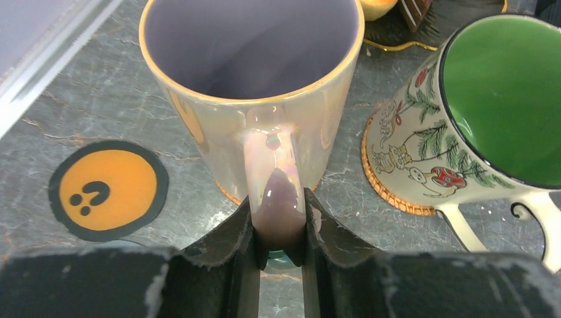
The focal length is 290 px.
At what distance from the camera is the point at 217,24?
13.7cm

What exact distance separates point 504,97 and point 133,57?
301mm

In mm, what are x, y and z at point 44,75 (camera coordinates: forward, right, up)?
(253, -215, 75)

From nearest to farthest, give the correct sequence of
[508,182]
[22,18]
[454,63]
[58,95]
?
[508,182] < [454,63] < [58,95] < [22,18]

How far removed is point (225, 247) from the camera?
7.7cm

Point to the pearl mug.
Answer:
(251, 99)

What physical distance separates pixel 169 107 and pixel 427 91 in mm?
204

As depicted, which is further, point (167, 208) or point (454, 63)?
point (167, 208)

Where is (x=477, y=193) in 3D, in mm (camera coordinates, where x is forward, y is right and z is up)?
(165, 112, -19)

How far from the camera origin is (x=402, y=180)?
20.9 cm

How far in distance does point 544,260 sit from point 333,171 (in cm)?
14.5

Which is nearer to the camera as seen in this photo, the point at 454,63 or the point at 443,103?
the point at 443,103

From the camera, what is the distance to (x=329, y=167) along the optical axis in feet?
0.821

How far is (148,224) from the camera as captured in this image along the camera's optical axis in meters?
0.227

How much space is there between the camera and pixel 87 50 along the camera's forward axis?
25.8cm

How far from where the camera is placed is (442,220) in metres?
0.248

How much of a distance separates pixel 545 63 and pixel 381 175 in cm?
12.2

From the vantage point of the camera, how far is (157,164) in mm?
238
